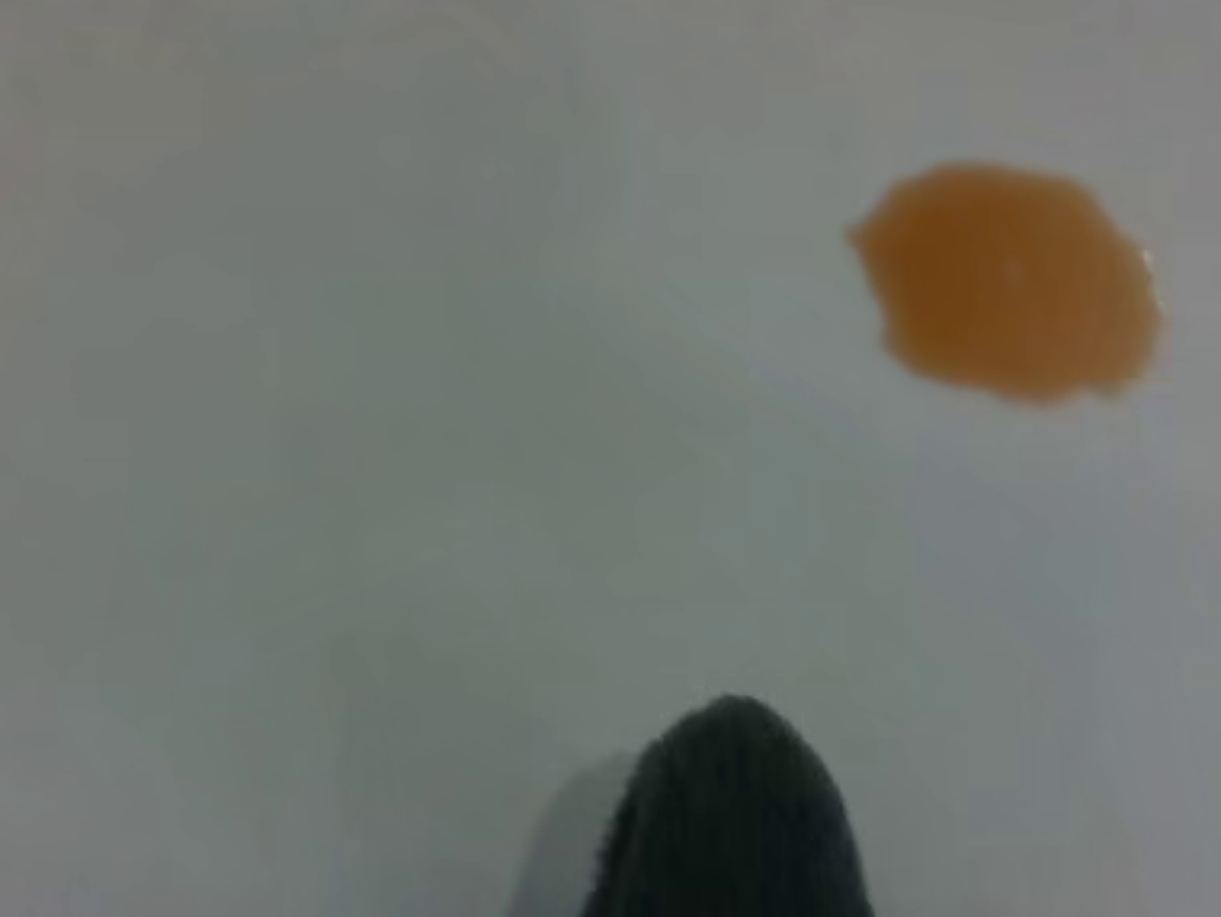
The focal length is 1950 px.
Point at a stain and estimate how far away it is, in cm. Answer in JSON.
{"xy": [1007, 280], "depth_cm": 26.2}
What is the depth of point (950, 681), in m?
0.24
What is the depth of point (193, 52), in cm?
25.5
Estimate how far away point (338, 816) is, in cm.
21.8
